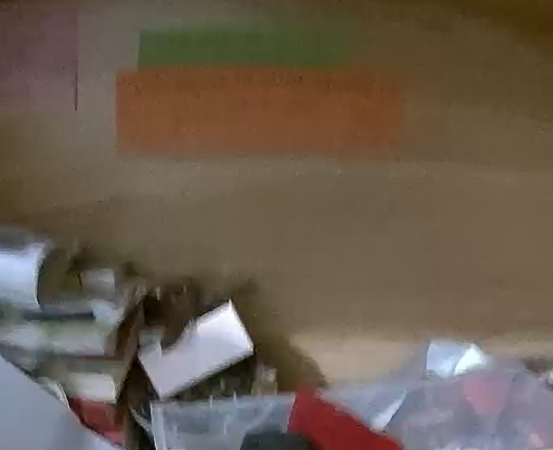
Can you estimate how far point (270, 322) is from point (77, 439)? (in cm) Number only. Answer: 18.3
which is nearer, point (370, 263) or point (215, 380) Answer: point (215, 380)
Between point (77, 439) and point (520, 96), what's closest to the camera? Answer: point (77, 439)
